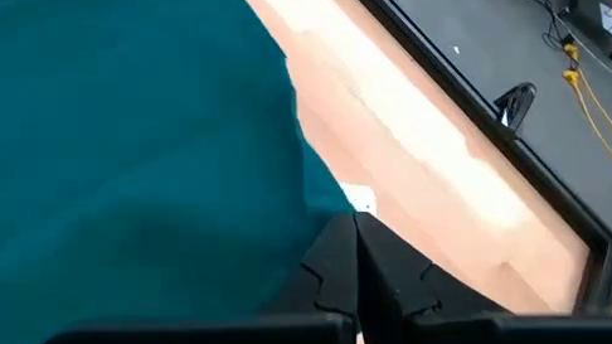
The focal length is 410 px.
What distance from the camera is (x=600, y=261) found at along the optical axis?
1.274 ft

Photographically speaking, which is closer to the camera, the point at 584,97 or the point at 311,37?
the point at 311,37

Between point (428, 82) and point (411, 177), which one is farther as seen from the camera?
point (428, 82)

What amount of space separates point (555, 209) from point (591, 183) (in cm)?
185.8

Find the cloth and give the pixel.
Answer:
(93, 126)

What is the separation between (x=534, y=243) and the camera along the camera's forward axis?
1.233 feet

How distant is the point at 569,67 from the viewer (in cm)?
221.1

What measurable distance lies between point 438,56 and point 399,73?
0.170 feet

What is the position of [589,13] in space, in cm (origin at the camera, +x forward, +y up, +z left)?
(224.0, 90.6, -162.1)

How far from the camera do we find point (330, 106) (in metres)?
0.336

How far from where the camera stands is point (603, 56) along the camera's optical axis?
2.384m

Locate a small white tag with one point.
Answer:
(360, 199)

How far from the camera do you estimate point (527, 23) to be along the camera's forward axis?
7.269 feet

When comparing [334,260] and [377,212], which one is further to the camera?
[377,212]

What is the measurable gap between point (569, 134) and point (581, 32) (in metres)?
0.846

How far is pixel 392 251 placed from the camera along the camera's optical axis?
8.0cm

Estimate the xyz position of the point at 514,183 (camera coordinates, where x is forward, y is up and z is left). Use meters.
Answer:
(0.398, -0.011, -0.207)

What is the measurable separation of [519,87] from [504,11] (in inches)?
81.91

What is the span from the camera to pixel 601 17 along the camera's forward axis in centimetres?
225.2
